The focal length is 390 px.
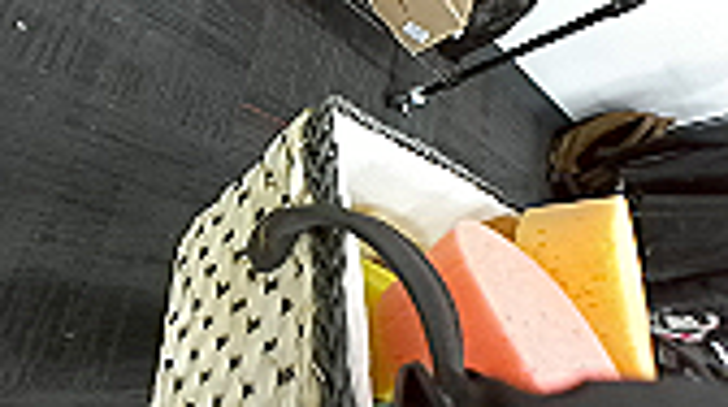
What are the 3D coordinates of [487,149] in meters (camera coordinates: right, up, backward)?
(0.481, 0.243, -1.453)

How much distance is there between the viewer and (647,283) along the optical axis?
4.048 feet

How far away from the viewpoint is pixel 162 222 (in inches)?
27.59

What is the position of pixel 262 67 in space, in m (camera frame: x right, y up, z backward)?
(-0.217, 0.331, -0.871)

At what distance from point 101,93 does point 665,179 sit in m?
1.583

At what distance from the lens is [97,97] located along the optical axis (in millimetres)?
657

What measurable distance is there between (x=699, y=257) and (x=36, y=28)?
1664mm

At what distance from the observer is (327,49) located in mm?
1003

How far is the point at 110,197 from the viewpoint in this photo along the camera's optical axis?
0.652m

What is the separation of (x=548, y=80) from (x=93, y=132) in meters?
1.546

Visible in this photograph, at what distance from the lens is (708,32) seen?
1220 millimetres

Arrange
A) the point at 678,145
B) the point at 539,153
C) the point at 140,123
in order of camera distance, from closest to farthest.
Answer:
the point at 140,123 → the point at 678,145 → the point at 539,153

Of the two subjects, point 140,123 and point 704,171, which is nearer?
point 140,123

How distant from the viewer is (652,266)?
1.231 metres

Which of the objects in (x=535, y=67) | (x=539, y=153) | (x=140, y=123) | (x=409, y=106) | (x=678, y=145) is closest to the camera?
(x=140, y=123)

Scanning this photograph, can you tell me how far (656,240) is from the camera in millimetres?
1235

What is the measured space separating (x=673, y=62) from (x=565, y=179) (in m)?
0.559

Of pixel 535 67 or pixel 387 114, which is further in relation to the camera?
pixel 535 67

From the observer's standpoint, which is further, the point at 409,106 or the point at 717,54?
the point at 717,54

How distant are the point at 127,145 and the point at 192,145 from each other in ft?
0.368

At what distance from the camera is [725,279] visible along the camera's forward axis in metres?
1.084

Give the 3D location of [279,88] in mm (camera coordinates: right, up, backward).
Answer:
(-183, 289, -895)

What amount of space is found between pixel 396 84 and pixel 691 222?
3.243 feet
